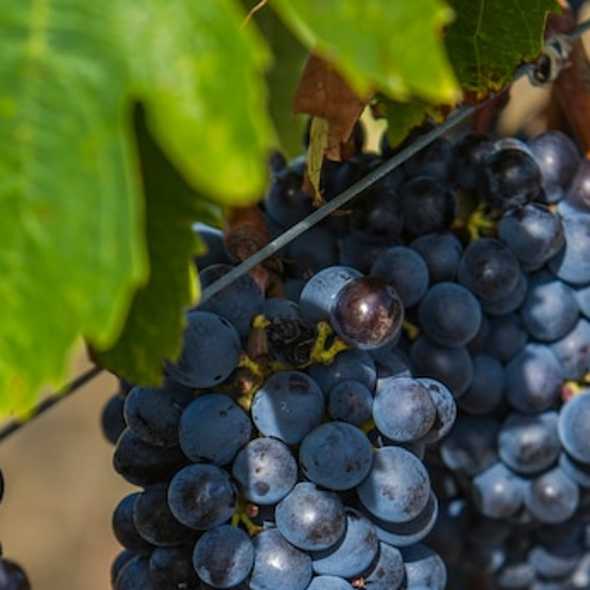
- Tell me if point (241, 106) is beyond 20 cm from the camera.
= yes
- What is the depth value of point (163, 404), in centimeters? Number only.
= 42.0
- Compare the depth of point (563, 243) and point (147, 351). Which is farther?
= point (563, 243)
